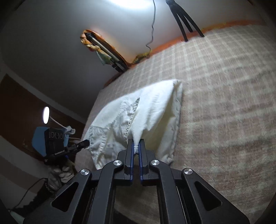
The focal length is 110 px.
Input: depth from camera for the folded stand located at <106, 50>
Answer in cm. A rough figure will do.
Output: 46 cm.
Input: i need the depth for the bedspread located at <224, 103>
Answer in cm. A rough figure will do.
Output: 13 cm.
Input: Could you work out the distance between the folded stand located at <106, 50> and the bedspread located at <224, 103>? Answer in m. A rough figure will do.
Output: 0.54 m.
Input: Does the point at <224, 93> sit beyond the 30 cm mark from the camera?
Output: No.
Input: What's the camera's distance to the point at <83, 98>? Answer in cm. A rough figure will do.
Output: 112 cm.
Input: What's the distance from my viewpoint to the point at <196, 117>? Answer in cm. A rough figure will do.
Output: 16 cm.
